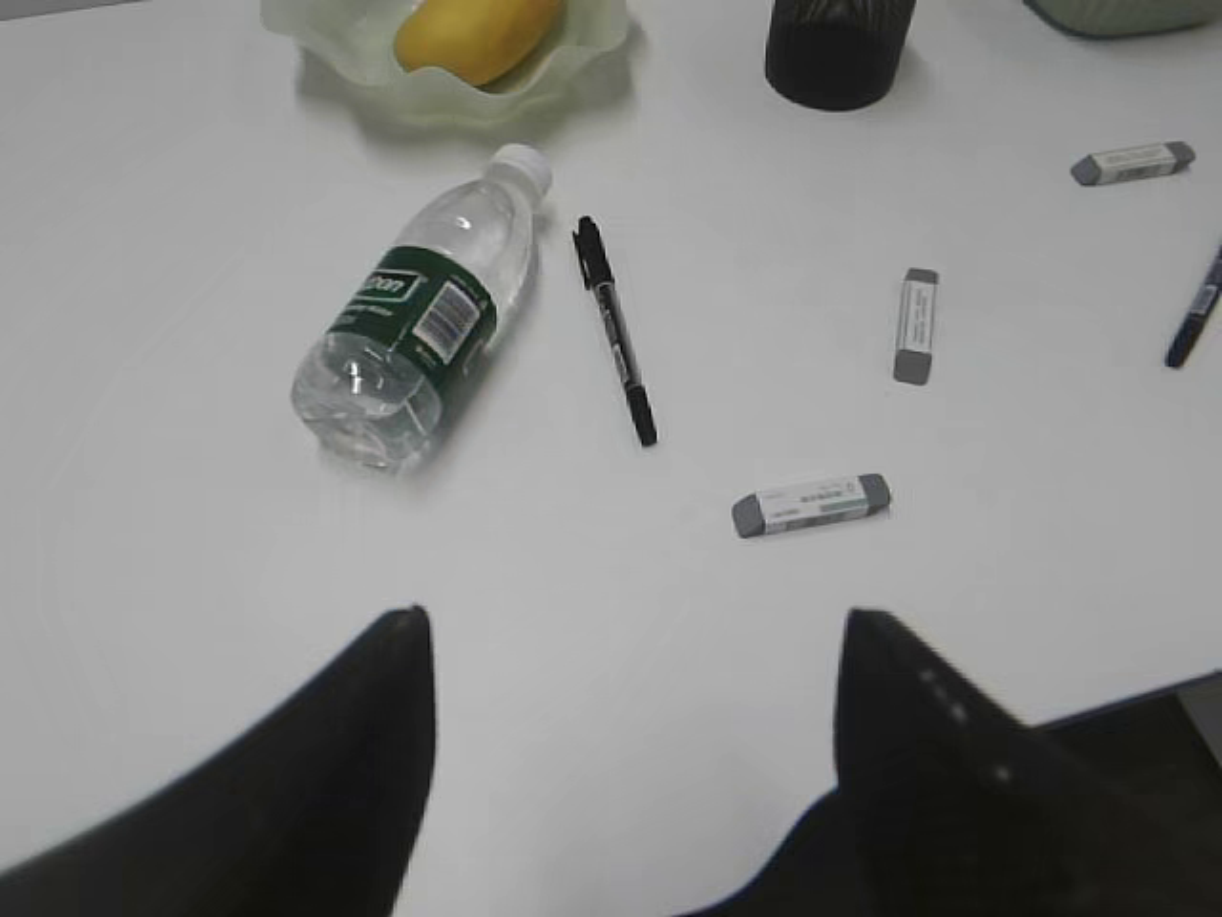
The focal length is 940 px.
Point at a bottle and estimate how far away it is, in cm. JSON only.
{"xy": [417, 316], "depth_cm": 38.0}
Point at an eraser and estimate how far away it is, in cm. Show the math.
Location: (812, 505)
Opposite edges: (732, 519), (888, 491)
Span in the image = sqrt((888 - 732)^2 + (519 - 491)^2) = 158 px
Physical span: about 6.6 cm
Depth = focal length * physical span / span in the image = 940 * 6.6 / 158 = 39.3 cm
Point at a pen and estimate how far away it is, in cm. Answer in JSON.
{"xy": [615, 331], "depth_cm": 43.9}
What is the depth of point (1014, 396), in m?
0.431
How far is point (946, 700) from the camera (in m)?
0.092
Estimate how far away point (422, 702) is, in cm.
11.3
